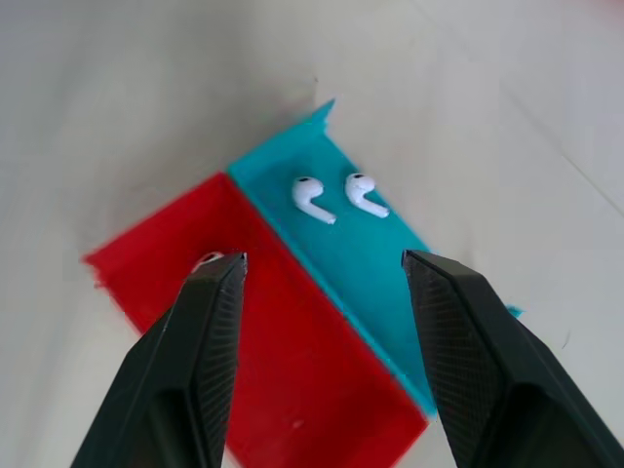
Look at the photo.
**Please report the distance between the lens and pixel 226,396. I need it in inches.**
Approximately 3.0 inches.

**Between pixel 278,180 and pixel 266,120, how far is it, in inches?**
Approximately 2.2 inches.

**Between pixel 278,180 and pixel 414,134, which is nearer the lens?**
Pixel 278,180.

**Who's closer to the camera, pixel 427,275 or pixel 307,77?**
Pixel 427,275.

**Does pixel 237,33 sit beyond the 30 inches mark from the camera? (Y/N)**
N.

